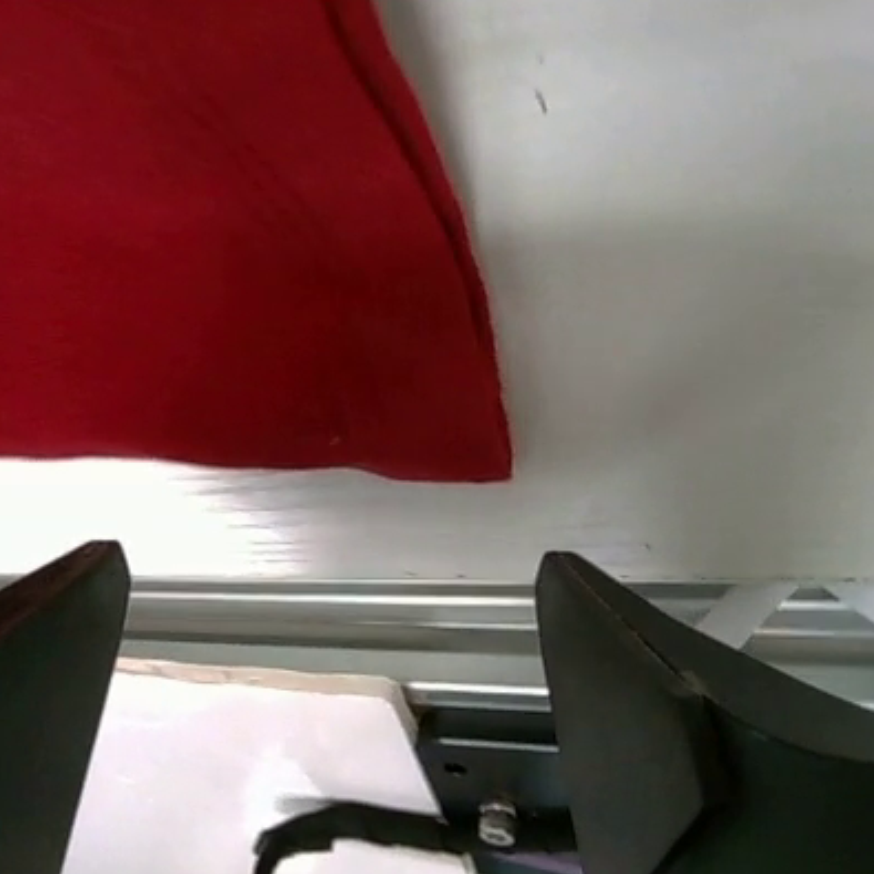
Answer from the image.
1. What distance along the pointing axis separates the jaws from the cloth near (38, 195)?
About 3.2 centimeters, forward only.
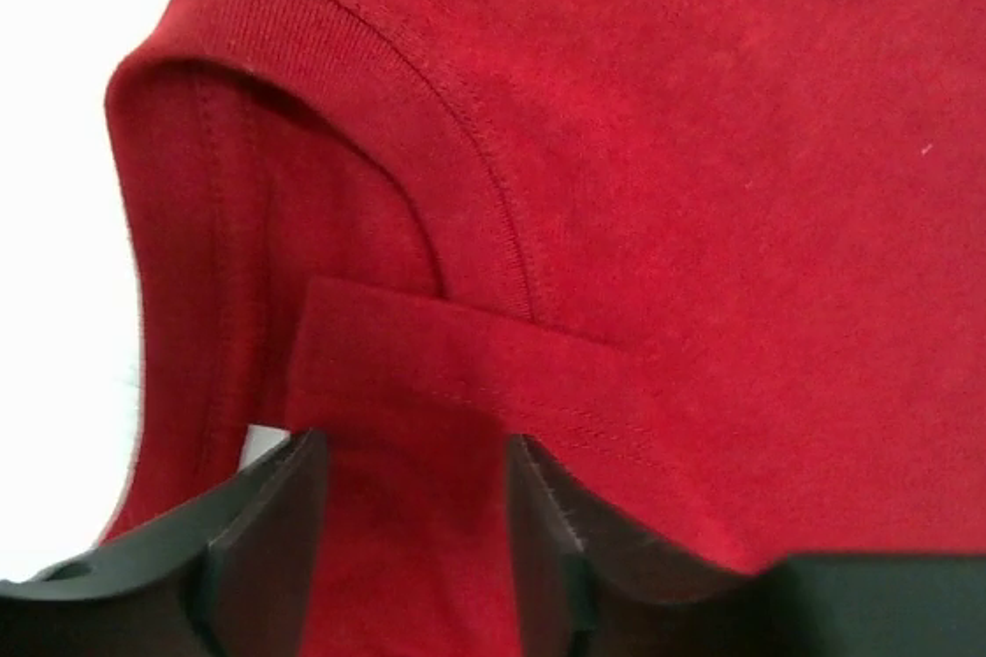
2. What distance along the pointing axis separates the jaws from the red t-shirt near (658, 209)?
About 4.4 centimeters, forward only.
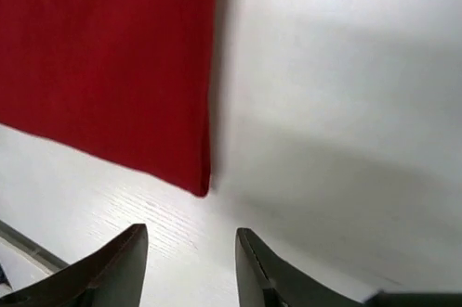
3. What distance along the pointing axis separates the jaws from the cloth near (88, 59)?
About 8.9 centimeters, forward only.
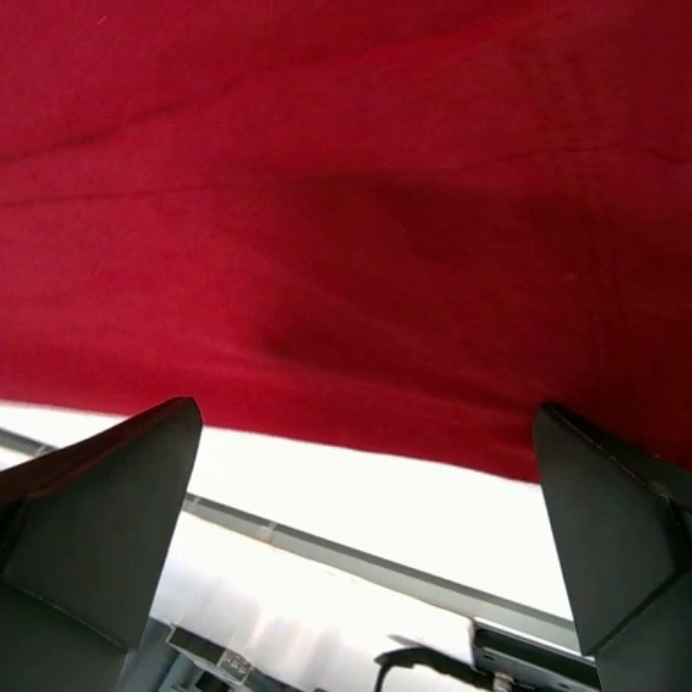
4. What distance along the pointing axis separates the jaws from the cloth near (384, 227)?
About 1.9 centimeters, forward only.
